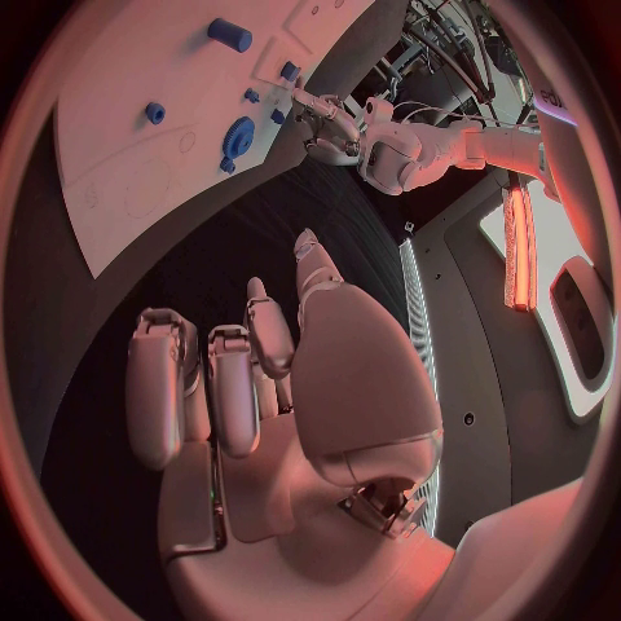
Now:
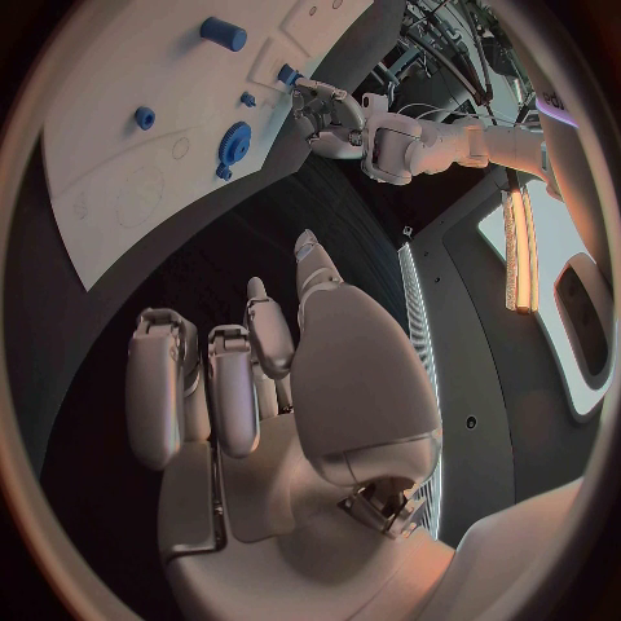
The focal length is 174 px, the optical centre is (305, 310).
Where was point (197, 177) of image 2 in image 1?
[202, 170]
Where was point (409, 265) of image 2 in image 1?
[410, 262]
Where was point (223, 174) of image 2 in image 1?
[226, 167]
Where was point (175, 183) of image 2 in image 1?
[181, 175]
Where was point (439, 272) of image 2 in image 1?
[440, 269]
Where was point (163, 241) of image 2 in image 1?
[168, 232]
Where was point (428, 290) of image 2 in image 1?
[429, 287]
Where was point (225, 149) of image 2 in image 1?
[229, 143]
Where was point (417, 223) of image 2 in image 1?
[418, 219]
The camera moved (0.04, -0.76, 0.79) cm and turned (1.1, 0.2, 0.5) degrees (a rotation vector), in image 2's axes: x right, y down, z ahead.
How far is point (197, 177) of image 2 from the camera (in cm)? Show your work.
Match in image 1: (202, 170)
Lens distortion: too large to triangulate
Depth ≈ 19.3 cm
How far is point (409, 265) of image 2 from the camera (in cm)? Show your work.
Match in image 1: (410, 262)
Lens distortion: too large to triangulate
Depth ≈ 225.2 cm
